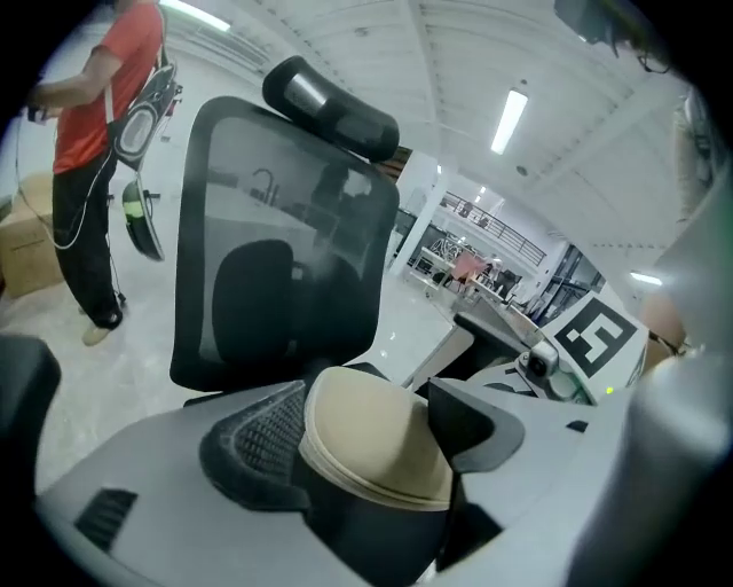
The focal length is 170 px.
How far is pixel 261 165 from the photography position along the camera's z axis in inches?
10.08

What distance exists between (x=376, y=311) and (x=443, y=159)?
389.1 cm

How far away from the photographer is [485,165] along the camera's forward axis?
2.397 metres

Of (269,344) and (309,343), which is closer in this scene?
(269,344)

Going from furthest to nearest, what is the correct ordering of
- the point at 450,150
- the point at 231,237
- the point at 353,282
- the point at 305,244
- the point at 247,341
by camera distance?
1. the point at 450,150
2. the point at 353,282
3. the point at 305,244
4. the point at 247,341
5. the point at 231,237

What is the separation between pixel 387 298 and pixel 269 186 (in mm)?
2271

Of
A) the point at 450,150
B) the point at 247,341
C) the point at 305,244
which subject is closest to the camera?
the point at 247,341

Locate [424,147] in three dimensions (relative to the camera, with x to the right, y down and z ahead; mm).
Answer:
(1199, -3049, 2802)

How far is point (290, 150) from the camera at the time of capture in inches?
11.17

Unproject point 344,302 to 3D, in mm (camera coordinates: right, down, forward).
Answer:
(-56, 17, 444)

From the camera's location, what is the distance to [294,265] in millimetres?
343

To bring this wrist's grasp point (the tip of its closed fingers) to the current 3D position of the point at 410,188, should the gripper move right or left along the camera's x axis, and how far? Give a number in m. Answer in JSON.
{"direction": "right", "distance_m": 1.080}

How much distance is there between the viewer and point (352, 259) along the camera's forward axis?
0.442 metres

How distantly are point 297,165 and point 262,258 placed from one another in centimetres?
21.3

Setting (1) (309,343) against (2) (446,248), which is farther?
(2) (446,248)

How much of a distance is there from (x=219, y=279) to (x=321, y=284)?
21.1cm

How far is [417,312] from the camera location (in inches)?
98.14

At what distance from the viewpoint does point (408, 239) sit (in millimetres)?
3391

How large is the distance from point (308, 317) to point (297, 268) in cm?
11.3

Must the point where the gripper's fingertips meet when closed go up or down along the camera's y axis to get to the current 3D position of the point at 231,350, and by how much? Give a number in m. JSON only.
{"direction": "down", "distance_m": 0.052}

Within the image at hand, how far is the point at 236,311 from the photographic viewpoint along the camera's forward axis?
27.2 centimetres

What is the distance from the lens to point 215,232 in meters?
0.228

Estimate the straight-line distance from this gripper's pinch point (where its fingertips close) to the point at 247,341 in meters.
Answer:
0.305

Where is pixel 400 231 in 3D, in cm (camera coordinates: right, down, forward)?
(74.2, -139.6, 355.5)

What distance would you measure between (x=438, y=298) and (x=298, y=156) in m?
3.565

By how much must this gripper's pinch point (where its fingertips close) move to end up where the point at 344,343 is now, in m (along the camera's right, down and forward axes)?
(-0.069, 0.081, 0.364)

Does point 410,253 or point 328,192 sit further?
point 410,253
